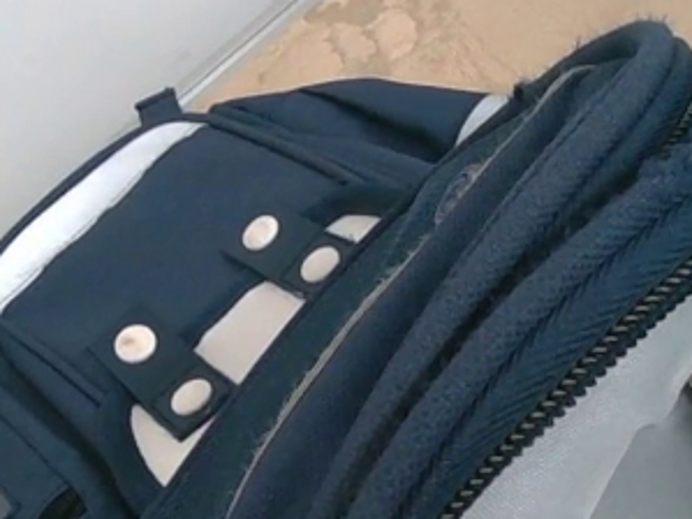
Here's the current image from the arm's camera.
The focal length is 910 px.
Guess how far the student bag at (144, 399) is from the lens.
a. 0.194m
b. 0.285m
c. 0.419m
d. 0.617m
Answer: b. 0.285m
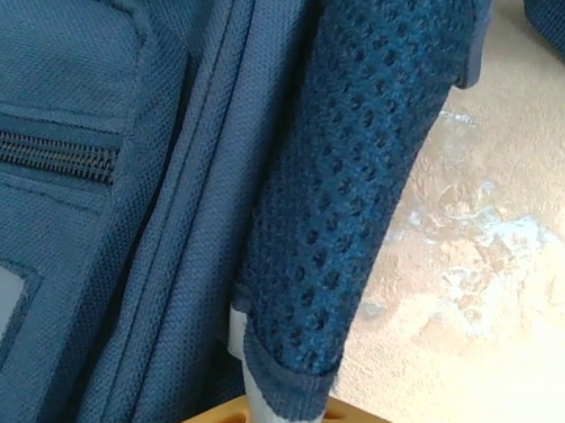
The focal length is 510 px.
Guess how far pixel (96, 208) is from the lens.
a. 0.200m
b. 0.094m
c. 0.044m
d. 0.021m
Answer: b. 0.094m
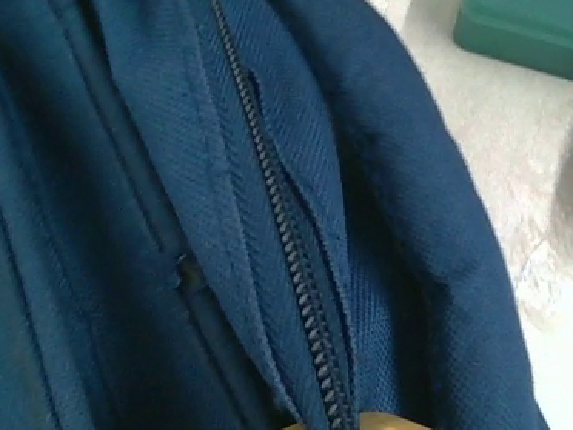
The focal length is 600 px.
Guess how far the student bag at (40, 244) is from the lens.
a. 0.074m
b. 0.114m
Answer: b. 0.114m
